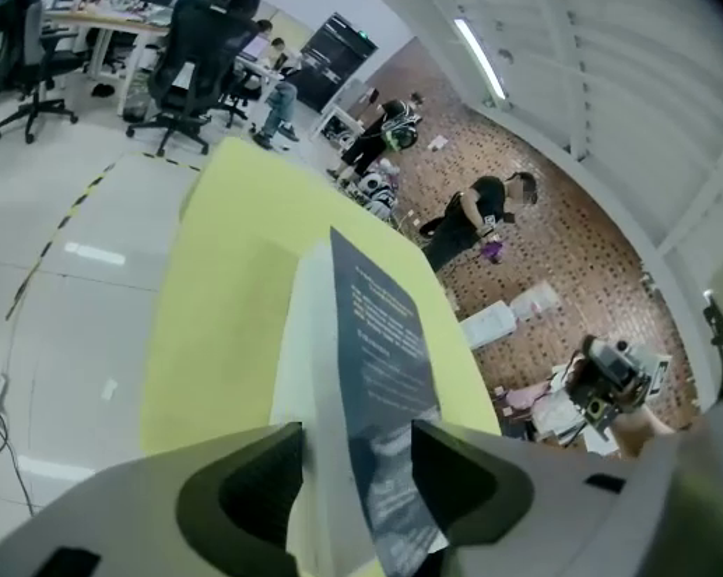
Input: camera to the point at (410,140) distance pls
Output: 2364 millimeters
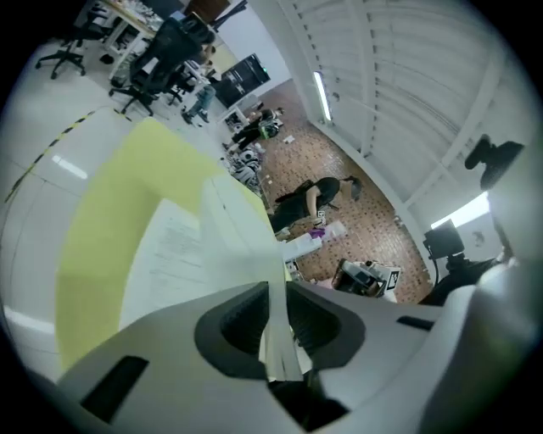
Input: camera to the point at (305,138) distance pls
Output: 3450 millimeters
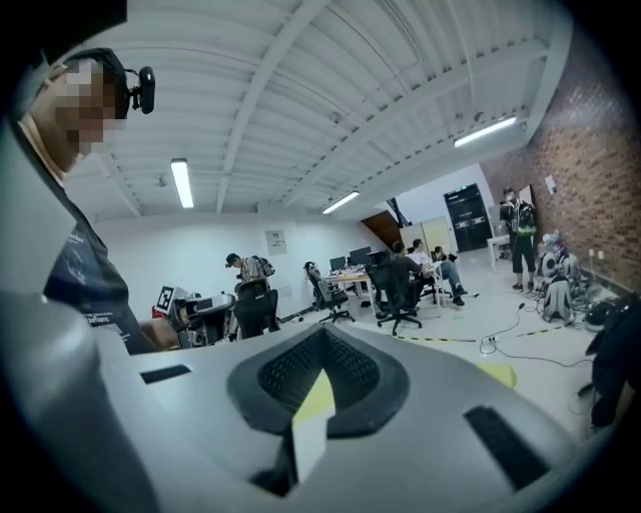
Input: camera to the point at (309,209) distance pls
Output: 4518 millimeters
